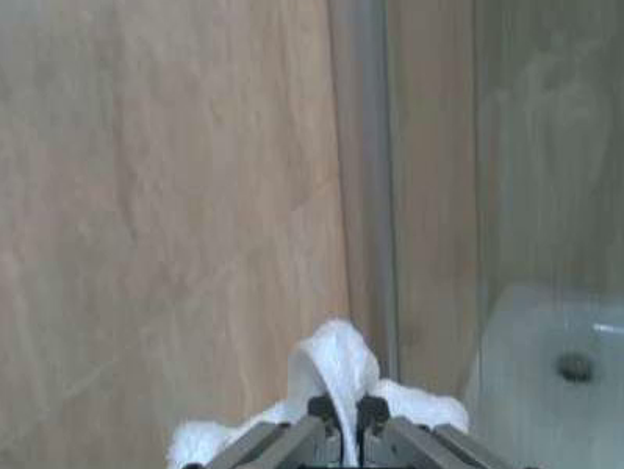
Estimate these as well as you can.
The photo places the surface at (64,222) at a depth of 8.8 inches.
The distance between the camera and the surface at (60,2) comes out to 8.7 inches.
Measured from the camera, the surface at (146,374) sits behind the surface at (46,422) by 1.8 inches.
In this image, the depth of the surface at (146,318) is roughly 10.4 inches.
